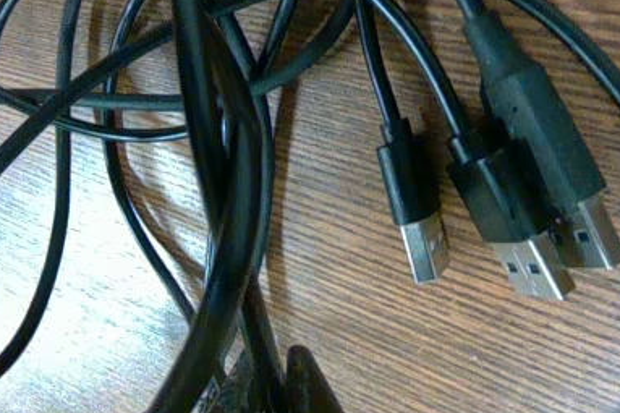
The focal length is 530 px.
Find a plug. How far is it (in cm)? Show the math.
Pixel: (411, 188)
Edges: (394, 122), (435, 278)
Span in the image = sqrt((435 - 394)^2 + (278 - 122)^2) = 161 px
Actual span: about 3.4 cm
Depth = focal length * actual span / span in the image = 530 * 3.4 / 161 = 11.2 cm
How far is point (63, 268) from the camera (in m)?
0.186
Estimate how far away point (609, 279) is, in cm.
10.2
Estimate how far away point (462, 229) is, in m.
0.114
